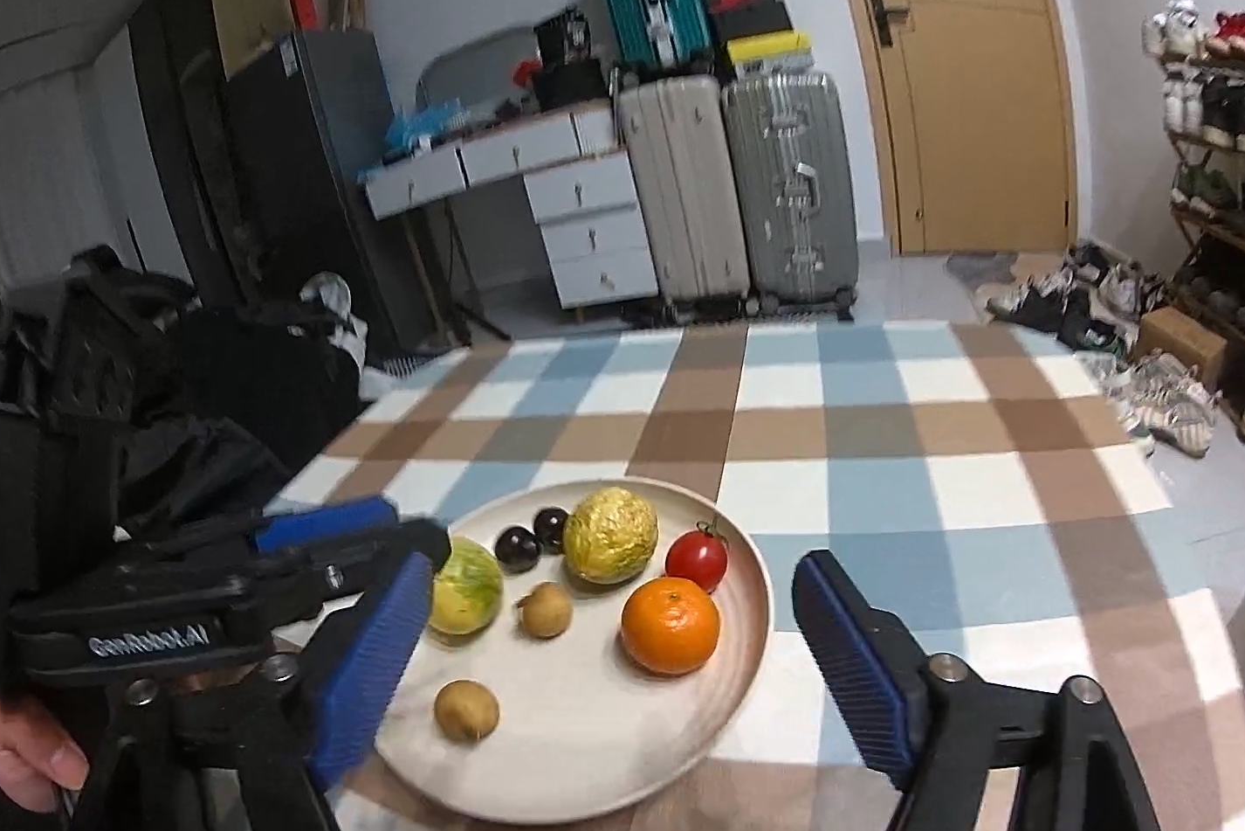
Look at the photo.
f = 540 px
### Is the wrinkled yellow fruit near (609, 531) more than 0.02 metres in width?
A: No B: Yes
B

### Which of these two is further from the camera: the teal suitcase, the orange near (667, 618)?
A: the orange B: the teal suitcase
B

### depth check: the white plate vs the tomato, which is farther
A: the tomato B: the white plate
A

